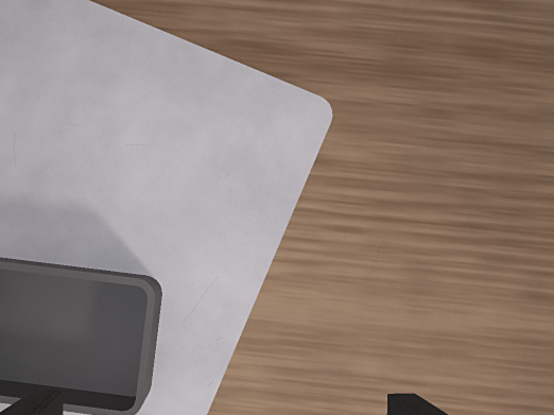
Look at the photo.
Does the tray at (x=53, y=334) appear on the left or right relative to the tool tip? left
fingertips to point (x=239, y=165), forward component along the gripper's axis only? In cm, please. 15.2 centimeters
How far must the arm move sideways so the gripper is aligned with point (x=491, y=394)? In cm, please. right by 17.6 centimeters
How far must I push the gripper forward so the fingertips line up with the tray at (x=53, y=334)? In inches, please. 5.9 inches
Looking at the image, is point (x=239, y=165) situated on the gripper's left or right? right
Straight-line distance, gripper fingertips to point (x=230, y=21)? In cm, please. 24.7 centimeters
